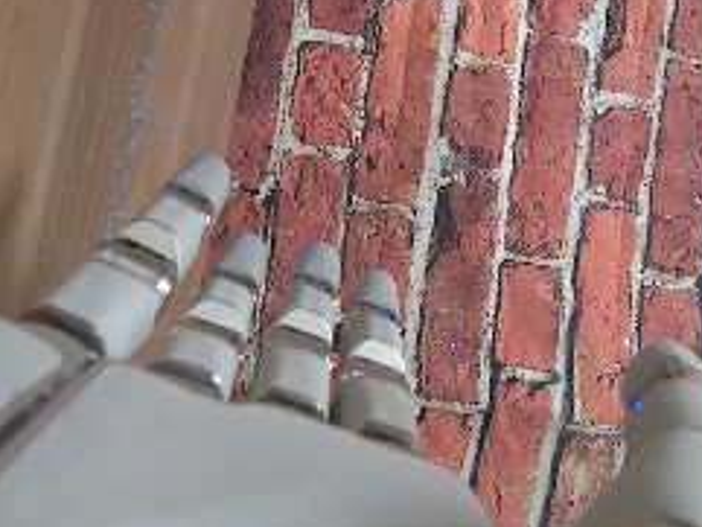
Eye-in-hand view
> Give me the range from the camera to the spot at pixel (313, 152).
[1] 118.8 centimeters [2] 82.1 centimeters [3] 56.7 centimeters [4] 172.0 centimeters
3
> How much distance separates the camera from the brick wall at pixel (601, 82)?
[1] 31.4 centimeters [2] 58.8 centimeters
2
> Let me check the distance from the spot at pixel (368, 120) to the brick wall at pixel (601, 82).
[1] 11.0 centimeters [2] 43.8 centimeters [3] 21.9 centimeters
3
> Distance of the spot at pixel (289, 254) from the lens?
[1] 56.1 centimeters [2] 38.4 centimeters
1
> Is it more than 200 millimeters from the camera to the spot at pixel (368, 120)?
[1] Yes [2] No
1
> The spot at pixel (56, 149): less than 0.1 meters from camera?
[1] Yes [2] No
2
